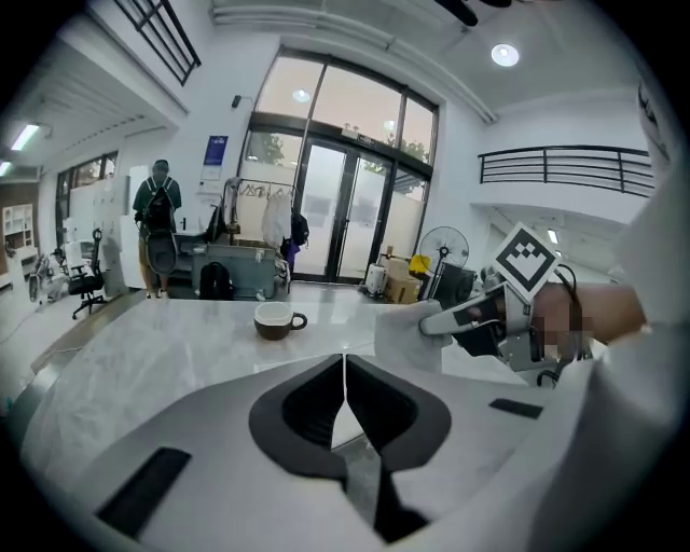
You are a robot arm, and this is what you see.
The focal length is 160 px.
**Question:** the depth at the point at (301, 184), in m? Just the number.
**Answer:** 2.39

**Question:** the depth at the point at (366, 281), in m? Just the number.
**Answer:** 3.07

**Question:** the depth at the point at (206, 273), in m? Just the number.
**Answer:** 1.45

